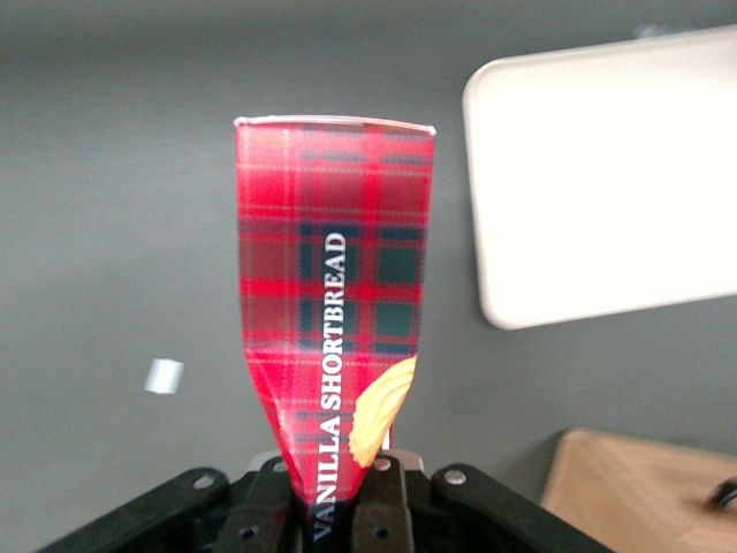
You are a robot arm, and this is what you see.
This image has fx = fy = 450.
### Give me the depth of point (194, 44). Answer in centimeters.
About 40.4 cm

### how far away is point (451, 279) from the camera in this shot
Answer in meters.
About 0.466 m

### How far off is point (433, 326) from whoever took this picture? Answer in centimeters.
About 47.5 cm

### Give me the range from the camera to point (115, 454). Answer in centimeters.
About 47.6 cm

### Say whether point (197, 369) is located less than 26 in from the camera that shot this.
Yes

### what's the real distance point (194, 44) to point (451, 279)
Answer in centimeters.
About 33.1 cm

